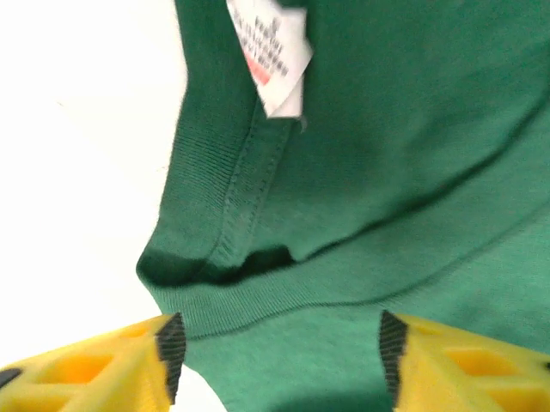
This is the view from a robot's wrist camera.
Operator: You're trying to reach the green cloth @ column 406, row 203. Move left or right?
Options: left | right
Robot: right
Operator: Would the hand remain short of the white size label @ column 270, row 30 following a 1 cm forward move along its axis?
Options: Yes | No
Robot: Yes
Operator: In the approach direction, what's the distance between the fingertips and the green cloth @ column 406, row 203? Roughly is fine.
Robot: 2 cm
Operator: Tell me if the tool tip is pointed at the white size label @ column 270, row 30 with no more than 5 cm of miss.
Options: Yes | No
Robot: No
